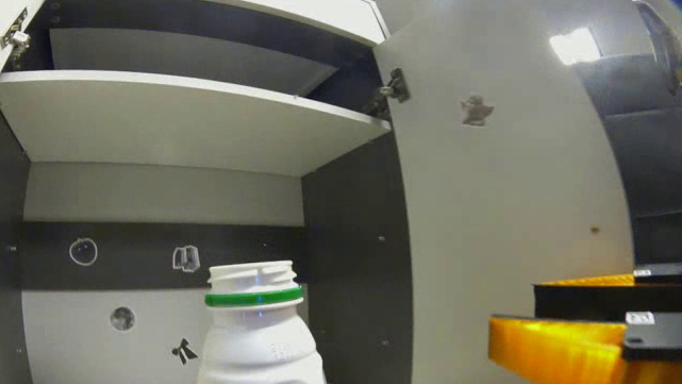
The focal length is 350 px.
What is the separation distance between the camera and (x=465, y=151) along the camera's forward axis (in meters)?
0.37

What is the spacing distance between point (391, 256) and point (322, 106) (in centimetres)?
23.9

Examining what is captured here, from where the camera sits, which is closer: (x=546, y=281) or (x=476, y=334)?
(x=546, y=281)

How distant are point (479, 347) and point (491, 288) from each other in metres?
0.07

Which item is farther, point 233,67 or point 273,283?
point 233,67

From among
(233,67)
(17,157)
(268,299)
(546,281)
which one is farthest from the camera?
(233,67)

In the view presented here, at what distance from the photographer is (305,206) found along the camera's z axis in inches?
25.43

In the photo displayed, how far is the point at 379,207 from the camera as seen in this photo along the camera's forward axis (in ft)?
1.60

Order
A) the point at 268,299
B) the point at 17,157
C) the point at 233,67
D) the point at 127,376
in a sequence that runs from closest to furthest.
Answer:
1. the point at 268,299
2. the point at 17,157
3. the point at 127,376
4. the point at 233,67

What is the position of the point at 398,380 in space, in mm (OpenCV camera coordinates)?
(92, 280, 394)

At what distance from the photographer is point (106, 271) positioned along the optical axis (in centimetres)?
40.7

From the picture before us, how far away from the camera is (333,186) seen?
584 millimetres

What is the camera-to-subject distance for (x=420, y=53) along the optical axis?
1.401 ft

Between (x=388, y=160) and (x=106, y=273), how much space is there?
460mm

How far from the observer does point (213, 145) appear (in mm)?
477

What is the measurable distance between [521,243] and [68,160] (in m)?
0.62

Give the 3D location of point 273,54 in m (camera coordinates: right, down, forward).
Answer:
(-0.095, -0.262, 0.517)

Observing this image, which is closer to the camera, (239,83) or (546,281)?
(546,281)

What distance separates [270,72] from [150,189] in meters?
0.31

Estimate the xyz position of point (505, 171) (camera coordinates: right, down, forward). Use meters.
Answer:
(0.172, -0.031, 0.326)

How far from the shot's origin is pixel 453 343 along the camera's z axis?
337 millimetres

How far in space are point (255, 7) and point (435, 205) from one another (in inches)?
14.50

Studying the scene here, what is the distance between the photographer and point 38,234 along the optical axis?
355 mm
